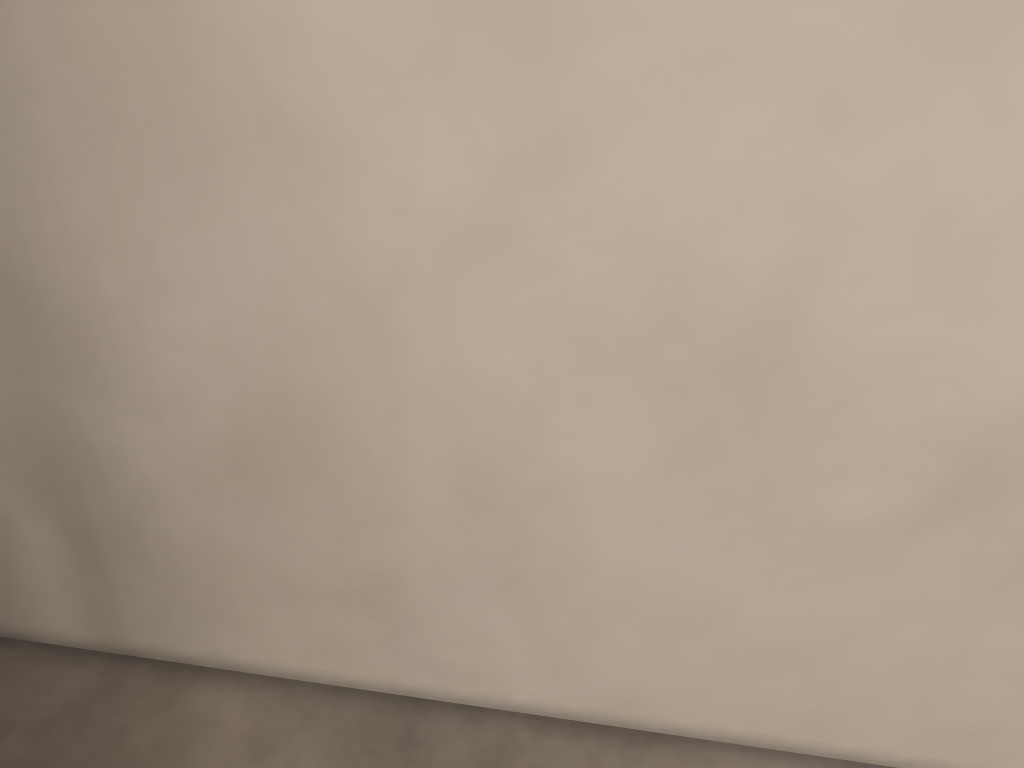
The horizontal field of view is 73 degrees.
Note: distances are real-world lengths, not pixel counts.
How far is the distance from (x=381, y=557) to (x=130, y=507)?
0.325m

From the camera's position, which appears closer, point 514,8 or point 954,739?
point 514,8

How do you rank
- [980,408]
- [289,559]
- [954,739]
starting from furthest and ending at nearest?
1. [954,739]
2. [289,559]
3. [980,408]

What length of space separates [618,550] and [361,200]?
513mm

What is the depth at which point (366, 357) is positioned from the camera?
28.10 inches

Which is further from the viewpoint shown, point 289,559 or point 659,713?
point 659,713

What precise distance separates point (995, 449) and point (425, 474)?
61.3cm

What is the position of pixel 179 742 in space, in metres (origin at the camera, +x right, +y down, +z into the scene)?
(-0.475, 0.513, 0.982)

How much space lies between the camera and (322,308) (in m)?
0.684

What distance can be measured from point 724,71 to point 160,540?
2.827ft

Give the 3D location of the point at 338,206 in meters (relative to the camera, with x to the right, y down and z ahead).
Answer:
(-0.157, -0.161, 0.621)

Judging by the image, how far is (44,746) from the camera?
37.62 inches

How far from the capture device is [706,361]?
2.241 ft

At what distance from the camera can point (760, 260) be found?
0.618 m

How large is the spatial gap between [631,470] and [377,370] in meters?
0.302

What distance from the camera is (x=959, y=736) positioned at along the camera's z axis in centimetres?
102.0

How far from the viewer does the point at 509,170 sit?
590 millimetres

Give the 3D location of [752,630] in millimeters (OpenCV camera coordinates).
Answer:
(321, 329, 918)

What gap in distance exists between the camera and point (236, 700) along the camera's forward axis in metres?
1.040

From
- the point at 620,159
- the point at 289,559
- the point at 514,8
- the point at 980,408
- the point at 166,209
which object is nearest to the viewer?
the point at 514,8

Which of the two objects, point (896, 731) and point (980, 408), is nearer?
point (980, 408)

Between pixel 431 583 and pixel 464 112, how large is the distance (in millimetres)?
606

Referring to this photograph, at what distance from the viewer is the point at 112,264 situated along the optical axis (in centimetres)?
67.5
